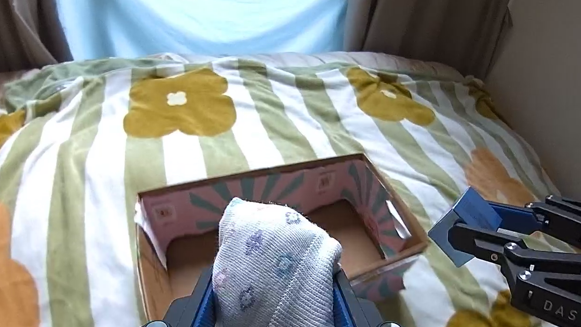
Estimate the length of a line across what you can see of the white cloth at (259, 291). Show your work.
Actual span ≈ 4.8 cm
Opposite edges: (214, 290), (332, 295)
Span in the image = sqrt((332 - 214)^2 + (295 - 290)^2) = 118 px
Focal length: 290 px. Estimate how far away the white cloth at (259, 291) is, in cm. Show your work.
Depth = focal length * actual span / span in the image = 290 * 4.8 / 118 = 11.8 cm
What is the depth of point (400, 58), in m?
0.945
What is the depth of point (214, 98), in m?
0.588
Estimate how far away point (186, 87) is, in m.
0.599
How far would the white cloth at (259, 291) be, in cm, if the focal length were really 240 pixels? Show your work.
Depth = focal length * actual span / span in the image = 240 * 4.8 / 118 = 9.8 cm
